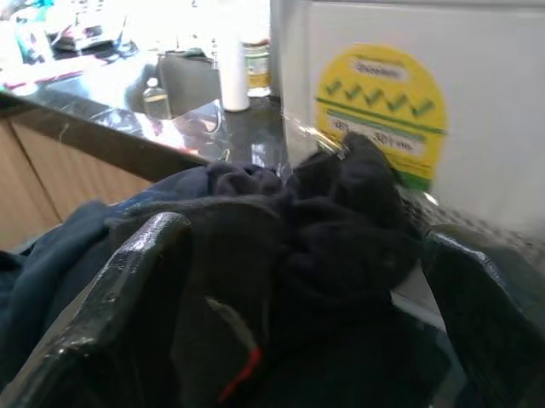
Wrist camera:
[request] Determine the length of the yellow sticker.
[reply] 83 mm
